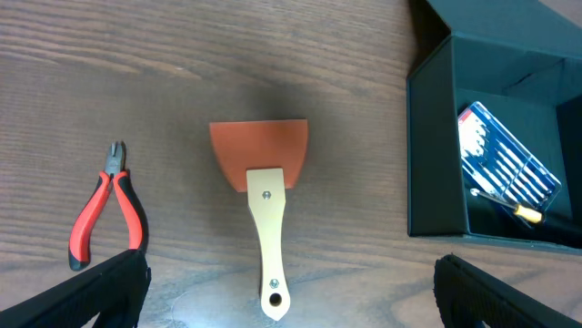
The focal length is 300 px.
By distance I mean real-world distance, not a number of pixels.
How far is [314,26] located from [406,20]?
0.120 meters

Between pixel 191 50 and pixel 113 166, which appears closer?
pixel 113 166

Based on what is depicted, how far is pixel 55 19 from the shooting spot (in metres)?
0.297

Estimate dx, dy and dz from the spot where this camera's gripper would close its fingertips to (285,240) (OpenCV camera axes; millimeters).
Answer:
(-7, 37, 179)

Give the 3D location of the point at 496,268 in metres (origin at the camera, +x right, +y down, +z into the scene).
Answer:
(0.208, 0.105, 0.298)

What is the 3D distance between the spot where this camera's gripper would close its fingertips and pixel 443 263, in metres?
0.048

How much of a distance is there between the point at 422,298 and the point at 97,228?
30.2cm

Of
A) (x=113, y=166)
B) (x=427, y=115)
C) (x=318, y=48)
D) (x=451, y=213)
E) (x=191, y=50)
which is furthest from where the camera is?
(x=318, y=48)

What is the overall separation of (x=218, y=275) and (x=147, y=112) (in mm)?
168

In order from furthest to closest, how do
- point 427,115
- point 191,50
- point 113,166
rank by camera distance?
point 191,50, point 427,115, point 113,166

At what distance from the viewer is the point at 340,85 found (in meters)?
0.327

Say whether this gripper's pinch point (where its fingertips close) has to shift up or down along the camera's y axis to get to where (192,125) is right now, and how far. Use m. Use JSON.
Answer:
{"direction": "up", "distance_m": 0.072}

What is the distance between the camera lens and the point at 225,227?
269mm

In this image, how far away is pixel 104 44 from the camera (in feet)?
0.976

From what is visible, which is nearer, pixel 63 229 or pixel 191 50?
pixel 63 229

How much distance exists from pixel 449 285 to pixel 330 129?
235 millimetres

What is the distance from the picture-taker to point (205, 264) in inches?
10.18

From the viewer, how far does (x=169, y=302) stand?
24.7 cm

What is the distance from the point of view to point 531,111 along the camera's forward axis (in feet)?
1.166

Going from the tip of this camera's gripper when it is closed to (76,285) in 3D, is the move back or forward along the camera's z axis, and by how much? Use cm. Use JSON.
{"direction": "back", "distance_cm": 2.7}

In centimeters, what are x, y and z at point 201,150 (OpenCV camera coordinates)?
(-8.8, -1.3, 28.4)

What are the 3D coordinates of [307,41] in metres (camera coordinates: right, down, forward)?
(0.017, -0.140, 0.335)

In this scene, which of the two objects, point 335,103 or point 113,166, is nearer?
point 113,166

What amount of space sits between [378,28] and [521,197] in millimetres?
248

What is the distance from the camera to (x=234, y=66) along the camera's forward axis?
313mm

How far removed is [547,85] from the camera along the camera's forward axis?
0.322 m

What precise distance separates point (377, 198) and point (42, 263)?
30.1cm
